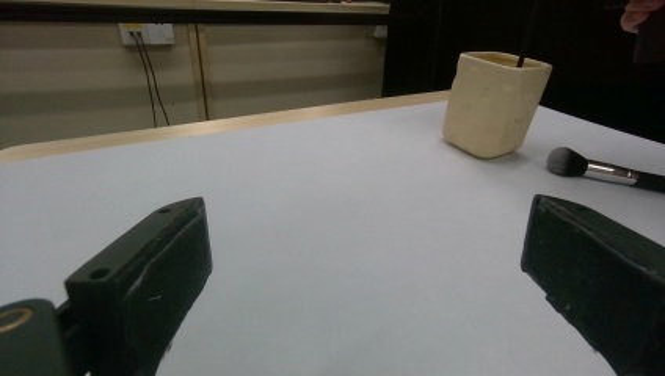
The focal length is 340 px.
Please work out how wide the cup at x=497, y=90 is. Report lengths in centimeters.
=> 9.3 cm
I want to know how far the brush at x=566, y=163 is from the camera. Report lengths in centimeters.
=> 37.5 cm
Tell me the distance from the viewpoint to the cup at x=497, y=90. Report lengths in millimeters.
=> 360 mm
